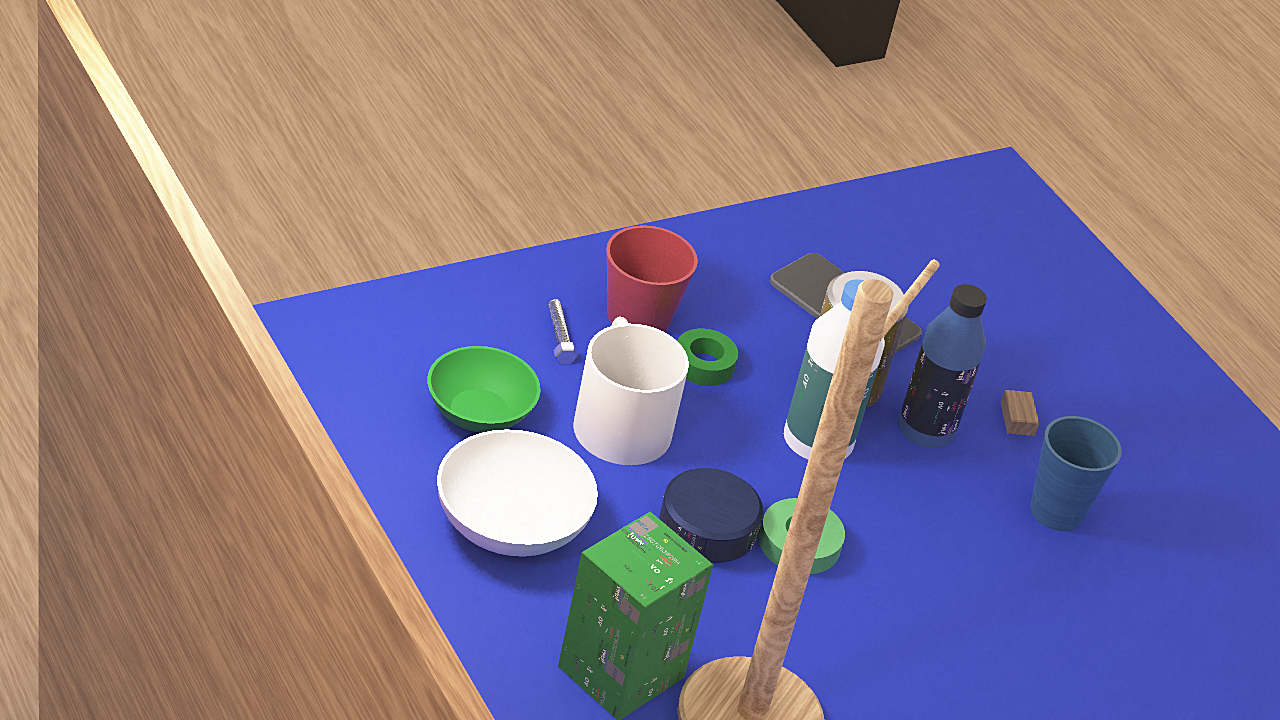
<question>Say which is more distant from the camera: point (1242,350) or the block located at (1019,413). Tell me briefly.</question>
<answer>Point (1242,350) lies farther out.</answer>
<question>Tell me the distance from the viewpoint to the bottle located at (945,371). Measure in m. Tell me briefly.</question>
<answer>2.15 metres, roughly.</answer>
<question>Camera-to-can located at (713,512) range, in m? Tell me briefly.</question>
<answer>It's 2.06 metres away.</answer>
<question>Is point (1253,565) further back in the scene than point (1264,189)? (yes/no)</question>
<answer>No.</answer>
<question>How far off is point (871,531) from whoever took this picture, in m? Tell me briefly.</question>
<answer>The depth is 2.12 metres.</answer>
